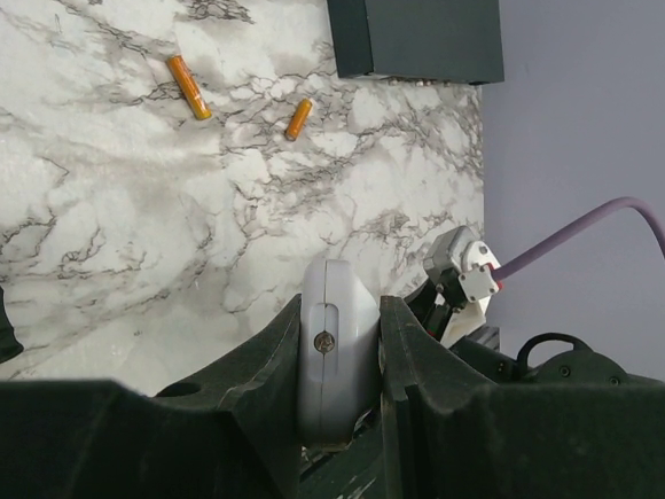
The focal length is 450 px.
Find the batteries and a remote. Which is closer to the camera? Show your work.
Batteries: pixel (189, 87), depth ~ 30.2 cm
Remote: pixel (335, 371), depth ~ 10.7 cm
Depths: 10.7 < 30.2
Answer: remote
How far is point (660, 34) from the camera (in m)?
0.680
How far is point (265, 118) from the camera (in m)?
0.371
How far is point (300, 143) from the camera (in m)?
0.409
